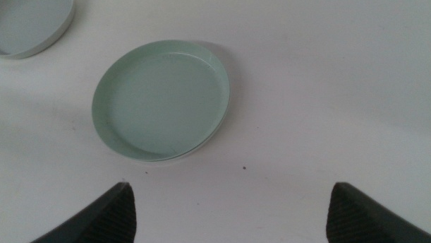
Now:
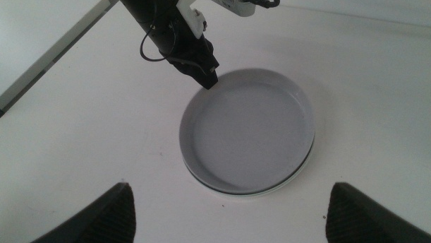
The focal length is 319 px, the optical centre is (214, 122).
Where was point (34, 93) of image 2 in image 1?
out of view
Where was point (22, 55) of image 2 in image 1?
out of view
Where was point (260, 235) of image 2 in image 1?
[185, 196]
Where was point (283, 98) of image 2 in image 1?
[197, 57]
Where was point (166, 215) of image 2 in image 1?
[86, 192]
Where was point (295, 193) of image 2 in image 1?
[215, 150]
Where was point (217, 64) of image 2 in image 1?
moved
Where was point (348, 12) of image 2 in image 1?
out of view
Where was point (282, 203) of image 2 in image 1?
[204, 161]
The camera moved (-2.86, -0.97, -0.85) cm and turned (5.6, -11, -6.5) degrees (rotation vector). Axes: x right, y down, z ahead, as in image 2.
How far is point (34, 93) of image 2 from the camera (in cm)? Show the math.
Match in image 1: out of view, so can't triangulate
Estimated depth ≈ 65.6 cm
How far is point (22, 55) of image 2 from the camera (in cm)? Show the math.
Match in image 1: out of view, so can't triangulate
Estimated depth ≈ 74.9 cm
